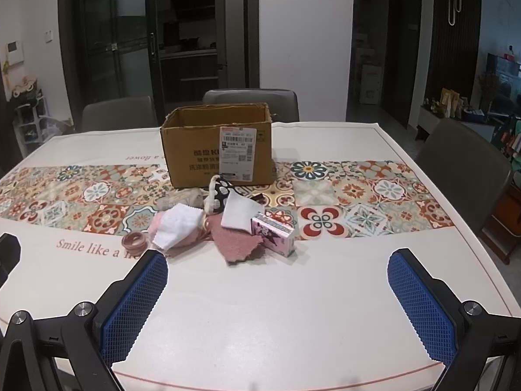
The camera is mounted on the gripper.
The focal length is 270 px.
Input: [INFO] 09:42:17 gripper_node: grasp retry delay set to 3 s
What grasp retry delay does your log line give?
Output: 3 s
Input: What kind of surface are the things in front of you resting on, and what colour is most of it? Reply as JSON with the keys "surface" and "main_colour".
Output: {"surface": "table", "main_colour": "white"}
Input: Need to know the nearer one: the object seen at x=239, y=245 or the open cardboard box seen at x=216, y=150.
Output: the object seen at x=239, y=245
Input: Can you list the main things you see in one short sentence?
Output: I see a cardboard box, a pile of cloth items, a small pink and white packet, a table with a patterned strip across it, and some chairs.
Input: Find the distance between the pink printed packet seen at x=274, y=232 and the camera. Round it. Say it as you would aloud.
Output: sixteen inches
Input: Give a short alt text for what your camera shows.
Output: Cardboard box and cloth items on a dining table
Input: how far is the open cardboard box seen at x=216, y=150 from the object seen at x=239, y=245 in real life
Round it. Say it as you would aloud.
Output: nine inches
